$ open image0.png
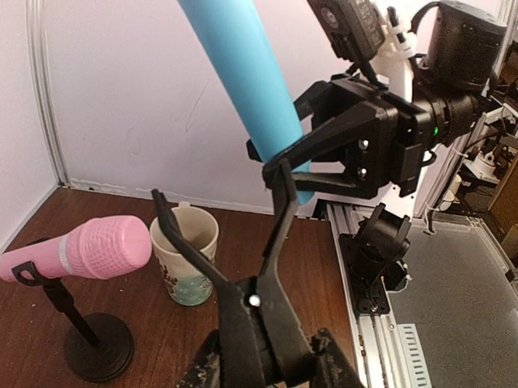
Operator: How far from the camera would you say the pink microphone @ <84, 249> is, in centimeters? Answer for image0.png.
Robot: 15.4
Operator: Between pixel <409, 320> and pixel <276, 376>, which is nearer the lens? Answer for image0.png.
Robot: pixel <276, 376>
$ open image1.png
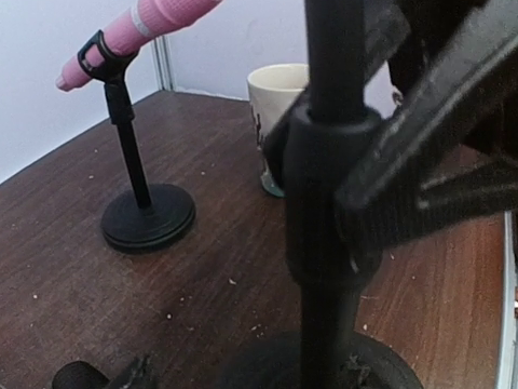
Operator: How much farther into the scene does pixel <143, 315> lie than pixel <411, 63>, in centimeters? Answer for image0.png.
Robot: 23.0
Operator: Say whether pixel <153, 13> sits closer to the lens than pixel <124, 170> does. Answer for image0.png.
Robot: yes
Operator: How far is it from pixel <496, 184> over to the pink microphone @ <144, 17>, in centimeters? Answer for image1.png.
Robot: 24.4
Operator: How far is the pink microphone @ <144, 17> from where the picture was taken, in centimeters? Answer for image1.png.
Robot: 23.2
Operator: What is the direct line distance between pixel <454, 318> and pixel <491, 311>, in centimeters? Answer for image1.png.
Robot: 4.0
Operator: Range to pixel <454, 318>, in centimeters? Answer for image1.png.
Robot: 27.4
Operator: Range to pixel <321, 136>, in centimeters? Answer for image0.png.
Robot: 15.5
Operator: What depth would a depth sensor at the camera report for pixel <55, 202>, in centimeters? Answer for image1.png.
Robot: 45.1
